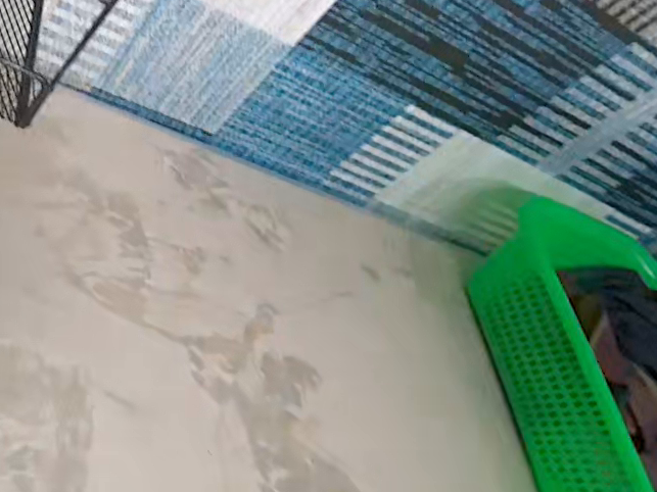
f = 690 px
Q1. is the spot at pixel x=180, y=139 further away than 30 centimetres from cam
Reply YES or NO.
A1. YES

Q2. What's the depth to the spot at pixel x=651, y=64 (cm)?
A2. Approximately 72.0 centimetres

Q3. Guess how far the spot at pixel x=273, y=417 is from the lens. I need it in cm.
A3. Approximately 52.0 centimetres

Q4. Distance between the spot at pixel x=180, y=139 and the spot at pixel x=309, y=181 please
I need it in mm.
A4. Approximately 182 millimetres

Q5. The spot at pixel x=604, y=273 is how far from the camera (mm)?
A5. Approximately 877 millimetres

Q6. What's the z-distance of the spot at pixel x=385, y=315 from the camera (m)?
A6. Approximately 0.685 metres

